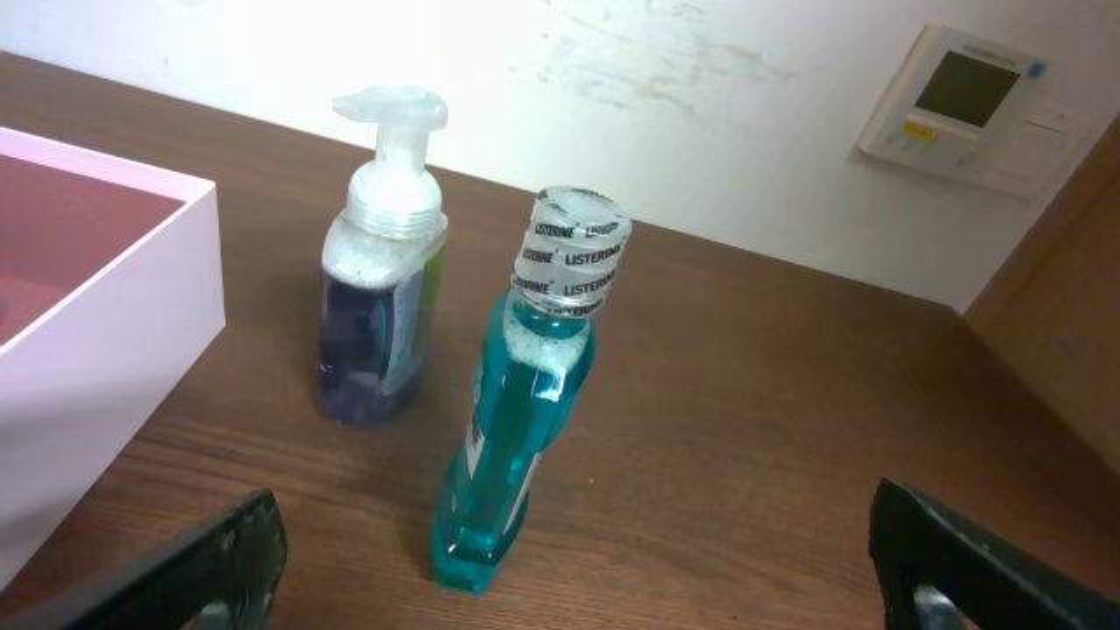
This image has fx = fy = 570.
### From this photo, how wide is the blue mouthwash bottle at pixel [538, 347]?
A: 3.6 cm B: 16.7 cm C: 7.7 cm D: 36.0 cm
A

